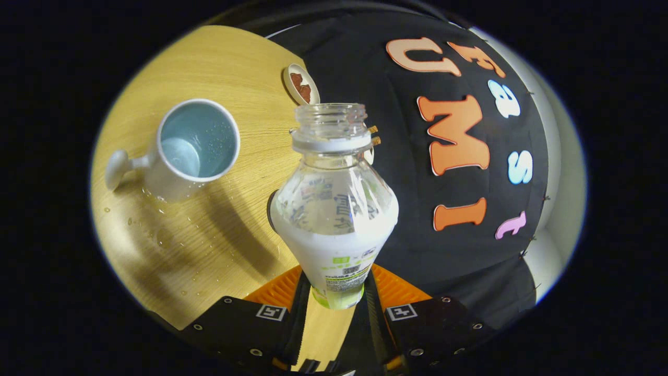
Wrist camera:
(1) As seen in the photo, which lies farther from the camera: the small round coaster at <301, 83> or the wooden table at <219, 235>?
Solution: the small round coaster
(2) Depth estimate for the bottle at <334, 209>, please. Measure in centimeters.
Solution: about 6.7 centimeters
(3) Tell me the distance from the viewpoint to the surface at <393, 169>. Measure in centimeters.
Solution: about 66.5 centimeters
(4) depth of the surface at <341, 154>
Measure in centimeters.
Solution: about 6.5 centimeters
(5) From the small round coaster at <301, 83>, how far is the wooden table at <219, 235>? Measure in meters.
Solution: about 0.554 meters
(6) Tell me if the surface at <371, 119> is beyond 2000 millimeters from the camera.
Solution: no
